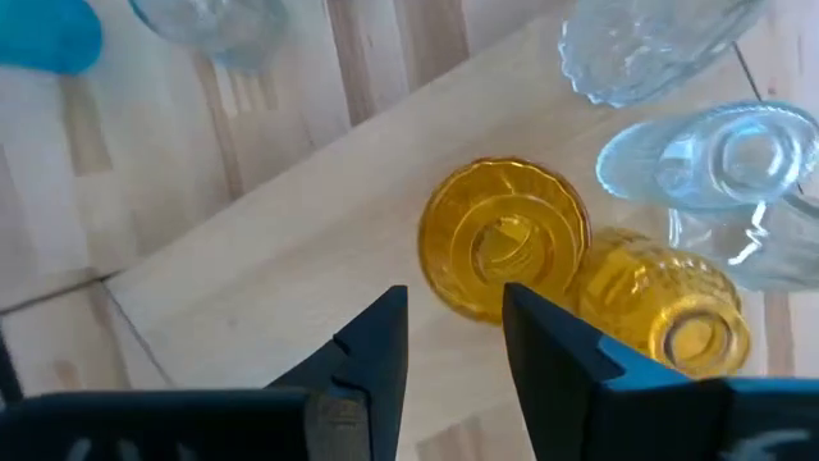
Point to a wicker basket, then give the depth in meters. I'd need a view that shows the wicker basket, and this one doesn't.
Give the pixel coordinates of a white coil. I don't see a white coil.
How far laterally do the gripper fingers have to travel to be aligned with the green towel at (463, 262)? I don't see any green towel in this image.
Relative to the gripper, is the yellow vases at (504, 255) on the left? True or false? False.
